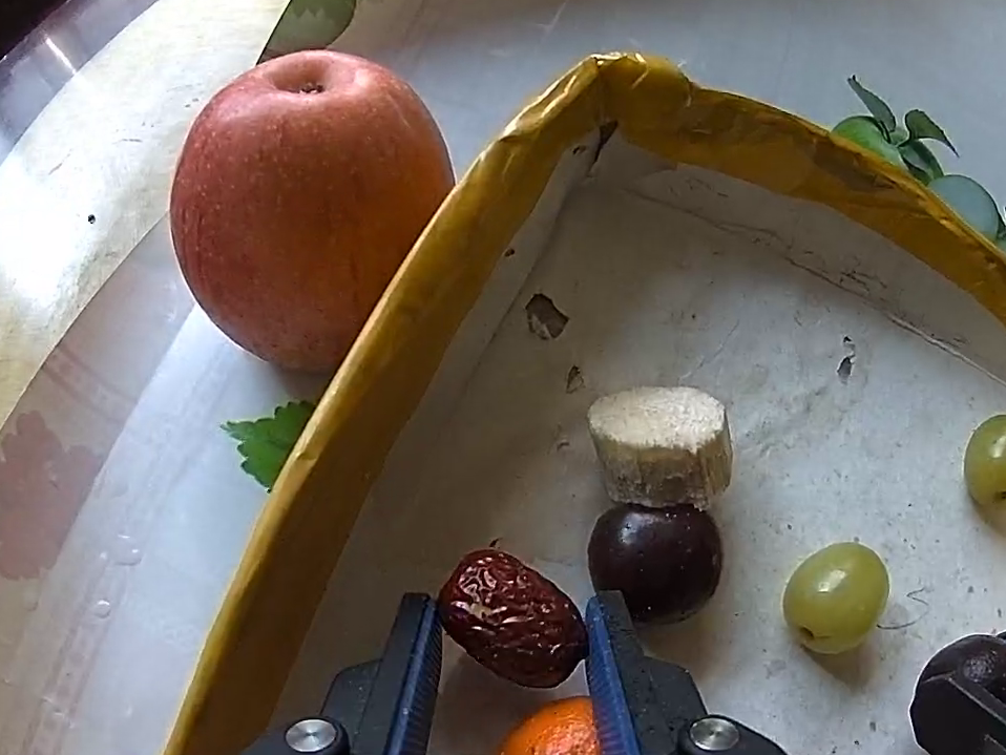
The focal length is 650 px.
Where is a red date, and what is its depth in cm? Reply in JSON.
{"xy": [503, 612], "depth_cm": 11.6}
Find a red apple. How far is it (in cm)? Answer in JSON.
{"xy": [311, 176], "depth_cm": 11.1}
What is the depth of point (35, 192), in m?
0.228
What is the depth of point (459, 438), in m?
0.150
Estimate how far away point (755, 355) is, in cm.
16.1
